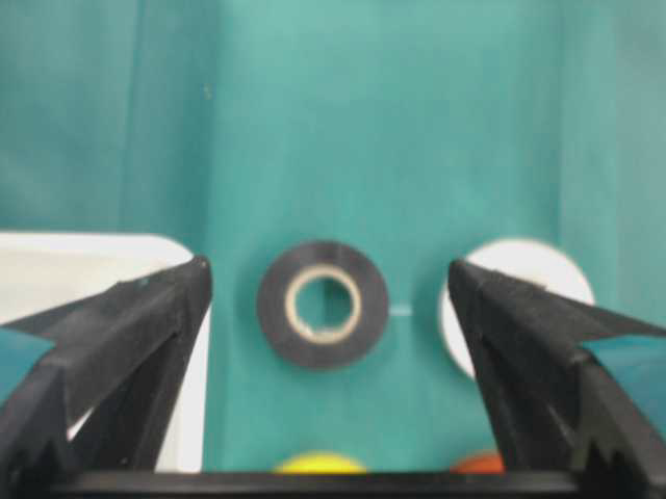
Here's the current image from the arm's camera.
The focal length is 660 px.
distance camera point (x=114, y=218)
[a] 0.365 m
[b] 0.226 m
[a]
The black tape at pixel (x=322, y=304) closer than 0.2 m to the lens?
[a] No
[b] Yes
[a]
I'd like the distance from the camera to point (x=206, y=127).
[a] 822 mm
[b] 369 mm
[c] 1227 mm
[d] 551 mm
[b]
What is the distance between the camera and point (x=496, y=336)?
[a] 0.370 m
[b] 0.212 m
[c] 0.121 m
[c]
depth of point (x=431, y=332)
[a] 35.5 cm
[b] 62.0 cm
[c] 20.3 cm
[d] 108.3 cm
[a]
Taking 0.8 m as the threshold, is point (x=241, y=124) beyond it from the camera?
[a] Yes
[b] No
[b]
